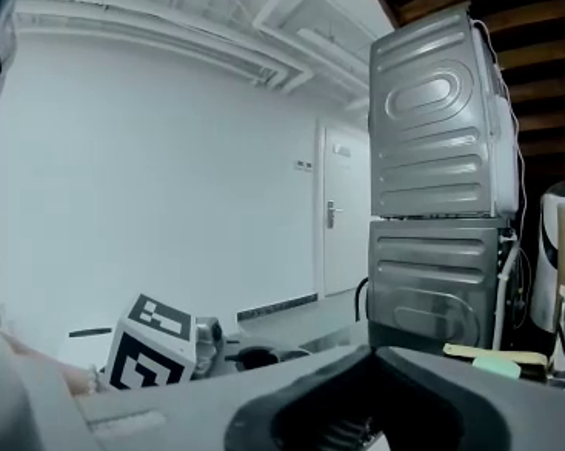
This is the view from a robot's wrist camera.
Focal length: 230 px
how far away is point x=300, y=223 from point x=333, y=108
Give it in m. No need to be exact.
Answer: 1.5
Looking at this photo, what's the depth of point x=518, y=290 in m? No need to be exact.
Answer: 0.6
How much distance separates the camera from point x=165, y=103 in m? No need to be exact.
Answer: 1.9
Find the depth of point x=458, y=193. Give it in m. No need to be exact.
Answer: 0.6
